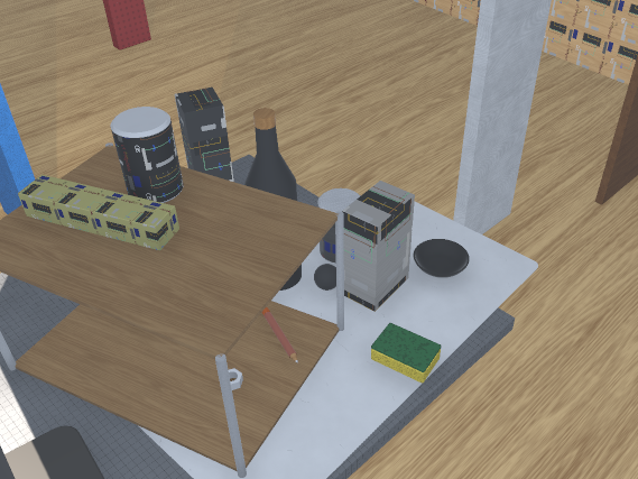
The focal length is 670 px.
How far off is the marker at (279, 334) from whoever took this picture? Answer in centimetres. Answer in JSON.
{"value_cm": 99.6}
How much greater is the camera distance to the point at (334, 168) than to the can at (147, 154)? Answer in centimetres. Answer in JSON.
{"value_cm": 203.9}
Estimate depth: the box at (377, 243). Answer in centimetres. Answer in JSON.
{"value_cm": 96.1}
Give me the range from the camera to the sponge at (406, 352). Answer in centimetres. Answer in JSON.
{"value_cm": 94.4}
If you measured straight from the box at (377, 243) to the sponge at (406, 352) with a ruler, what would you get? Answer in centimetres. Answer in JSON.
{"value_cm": 16.0}
